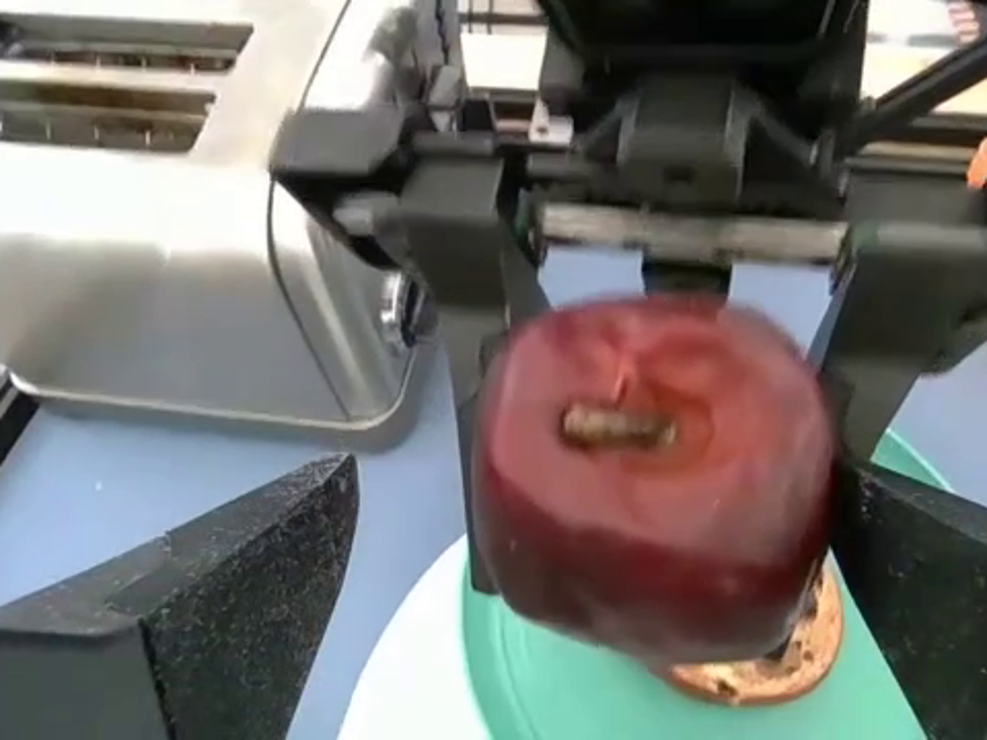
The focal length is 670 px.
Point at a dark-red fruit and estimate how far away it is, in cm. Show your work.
Position in the image: (652, 453)
Edges: (476, 481), (827, 481)
Apparent size = 827 − 476 = 351 px
Physical size ≈ 5.3 cm
Distance from the camera = focal length × physical size ÷ apparent size = 670 × 5.3 ÷ 351 = 10.1 cm
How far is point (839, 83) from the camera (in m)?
0.127
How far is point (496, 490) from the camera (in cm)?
10.2
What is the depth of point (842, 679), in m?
0.318
